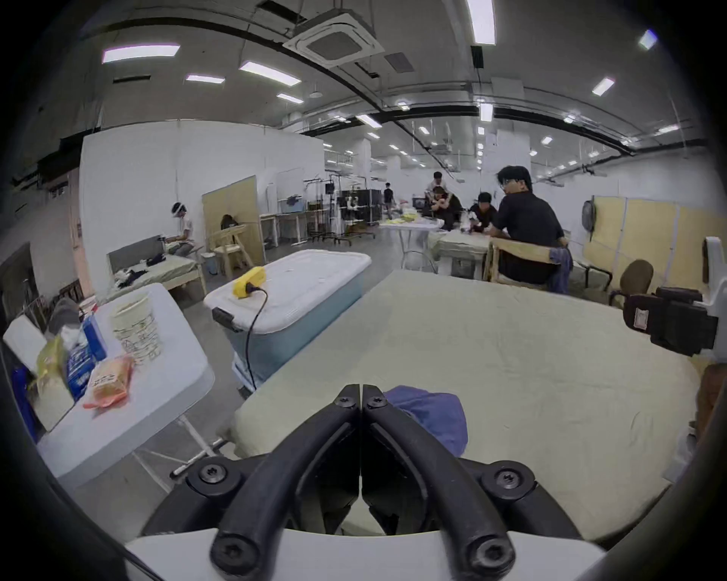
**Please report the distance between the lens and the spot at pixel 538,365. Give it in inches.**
About 18.7 inches.

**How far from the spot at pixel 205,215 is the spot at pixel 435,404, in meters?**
About 4.473 meters.

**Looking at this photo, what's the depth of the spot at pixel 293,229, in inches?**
About 187.5 inches.

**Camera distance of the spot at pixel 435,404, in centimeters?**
About 37.1 centimeters.

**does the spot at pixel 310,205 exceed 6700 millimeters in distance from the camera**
No.

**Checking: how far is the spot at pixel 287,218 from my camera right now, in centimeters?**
About 451.7 centimeters.

